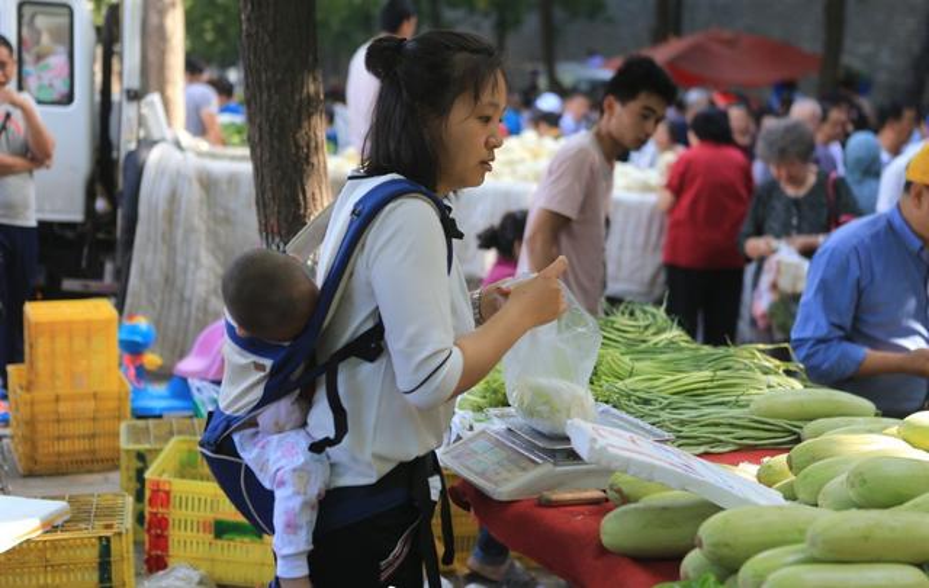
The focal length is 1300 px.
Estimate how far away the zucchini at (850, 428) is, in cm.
326.2
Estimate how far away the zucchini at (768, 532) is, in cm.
233.2
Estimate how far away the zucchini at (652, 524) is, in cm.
265.8
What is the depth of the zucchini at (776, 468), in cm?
295.1
